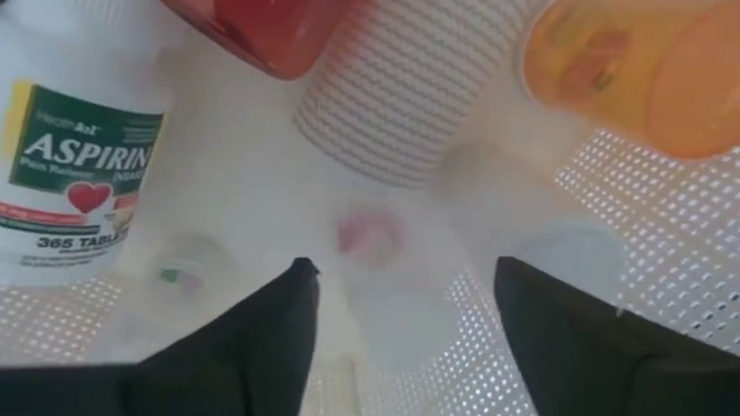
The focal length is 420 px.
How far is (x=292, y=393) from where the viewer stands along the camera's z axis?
82 mm

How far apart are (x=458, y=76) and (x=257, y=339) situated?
0.105m

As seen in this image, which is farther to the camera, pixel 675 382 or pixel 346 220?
pixel 346 220

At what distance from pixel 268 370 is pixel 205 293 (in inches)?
5.12

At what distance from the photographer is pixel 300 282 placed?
0.087 meters

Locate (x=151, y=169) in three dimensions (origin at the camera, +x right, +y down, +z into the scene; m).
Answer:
(-0.079, -0.014, 0.150)

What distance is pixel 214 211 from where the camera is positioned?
157 millimetres

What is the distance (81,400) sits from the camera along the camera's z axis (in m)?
0.034

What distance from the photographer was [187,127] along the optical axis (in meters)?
0.142

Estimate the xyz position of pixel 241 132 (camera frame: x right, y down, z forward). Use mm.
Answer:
(-45, -26, 145)

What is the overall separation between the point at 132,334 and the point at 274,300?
150 mm

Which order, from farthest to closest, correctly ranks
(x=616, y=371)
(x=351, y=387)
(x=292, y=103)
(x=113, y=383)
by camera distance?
1. (x=351, y=387)
2. (x=292, y=103)
3. (x=616, y=371)
4. (x=113, y=383)

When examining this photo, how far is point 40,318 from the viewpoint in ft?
0.587

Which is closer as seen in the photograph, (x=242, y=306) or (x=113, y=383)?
(x=113, y=383)

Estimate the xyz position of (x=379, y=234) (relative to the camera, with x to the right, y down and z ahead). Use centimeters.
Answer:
(0.4, 1.1, 17.4)

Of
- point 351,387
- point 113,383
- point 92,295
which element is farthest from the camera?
point 351,387

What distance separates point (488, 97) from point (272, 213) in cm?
9.2

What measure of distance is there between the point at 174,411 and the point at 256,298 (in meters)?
0.041

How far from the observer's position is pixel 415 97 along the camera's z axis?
5.29 inches

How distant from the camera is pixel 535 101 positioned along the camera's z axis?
6.11 inches

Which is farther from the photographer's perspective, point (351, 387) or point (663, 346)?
point (351, 387)

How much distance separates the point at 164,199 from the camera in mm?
153

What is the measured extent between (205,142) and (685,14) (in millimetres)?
145
